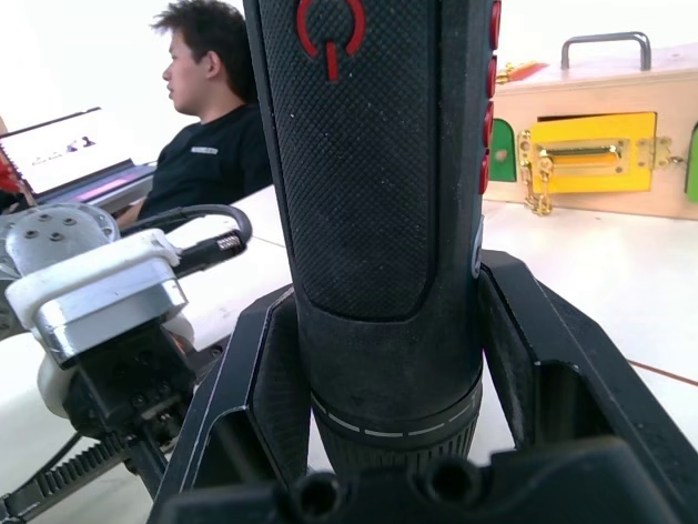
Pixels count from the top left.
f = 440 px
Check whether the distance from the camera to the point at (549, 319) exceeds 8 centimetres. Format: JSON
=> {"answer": false}
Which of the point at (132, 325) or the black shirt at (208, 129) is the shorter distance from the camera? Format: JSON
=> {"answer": "point at (132, 325)"}
